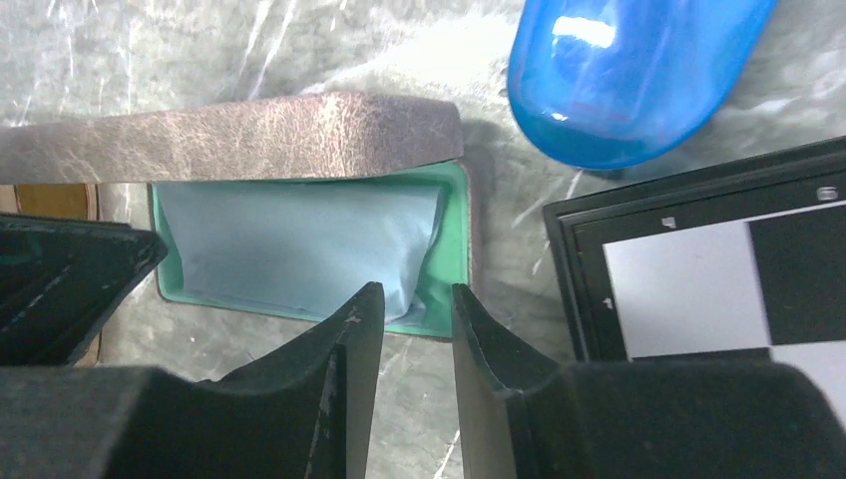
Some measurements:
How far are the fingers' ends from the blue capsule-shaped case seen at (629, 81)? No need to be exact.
It measures 9 cm.
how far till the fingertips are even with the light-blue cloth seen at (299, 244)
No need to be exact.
Still 3 cm.
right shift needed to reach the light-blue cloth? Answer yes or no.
no
